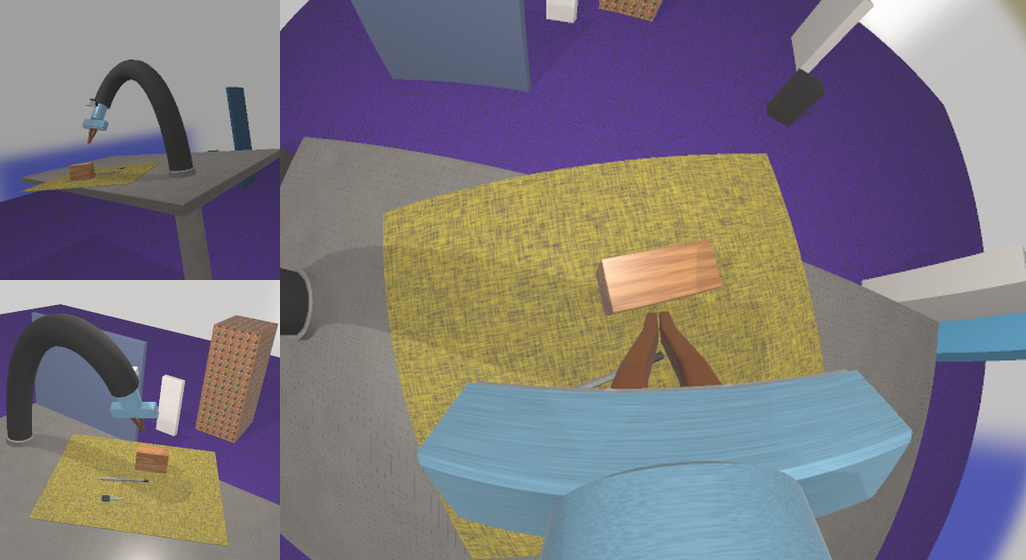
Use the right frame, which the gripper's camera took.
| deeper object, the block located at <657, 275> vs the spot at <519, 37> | the spot at <519, 37> |
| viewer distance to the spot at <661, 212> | 32.8 centimeters |
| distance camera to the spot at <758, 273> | 34.7 centimeters |
